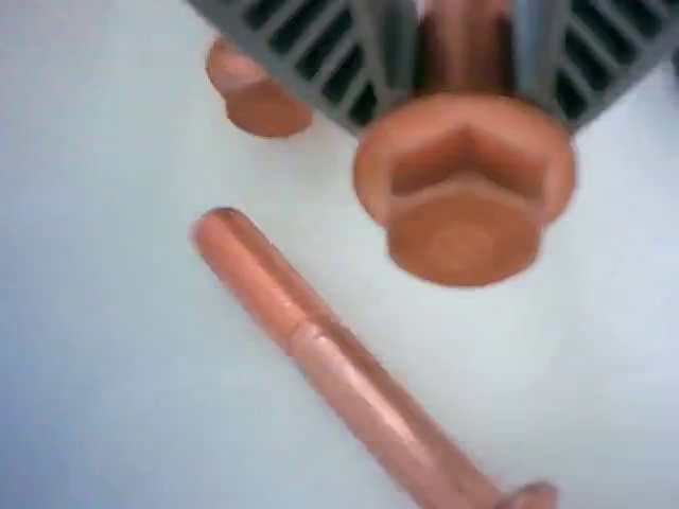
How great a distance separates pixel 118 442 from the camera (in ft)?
0.686

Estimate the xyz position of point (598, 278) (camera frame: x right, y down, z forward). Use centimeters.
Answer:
(10.7, 1.0, 19.8)

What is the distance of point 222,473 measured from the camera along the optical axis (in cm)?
21.9

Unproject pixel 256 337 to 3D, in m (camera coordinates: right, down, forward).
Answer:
(-0.034, 0.034, 0.196)

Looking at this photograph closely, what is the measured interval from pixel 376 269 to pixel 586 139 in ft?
0.297

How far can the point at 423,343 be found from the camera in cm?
20.3

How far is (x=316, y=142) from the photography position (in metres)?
0.169

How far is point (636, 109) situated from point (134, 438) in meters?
0.239

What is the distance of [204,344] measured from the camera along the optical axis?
195 millimetres

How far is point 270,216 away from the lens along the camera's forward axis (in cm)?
17.8

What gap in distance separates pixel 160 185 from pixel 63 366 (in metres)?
0.088

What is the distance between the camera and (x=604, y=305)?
0.667 feet

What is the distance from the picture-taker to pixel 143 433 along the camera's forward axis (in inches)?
8.21

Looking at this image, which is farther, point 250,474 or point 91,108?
point 250,474

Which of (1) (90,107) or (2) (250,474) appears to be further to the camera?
(2) (250,474)

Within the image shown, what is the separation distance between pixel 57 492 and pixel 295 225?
167 millimetres
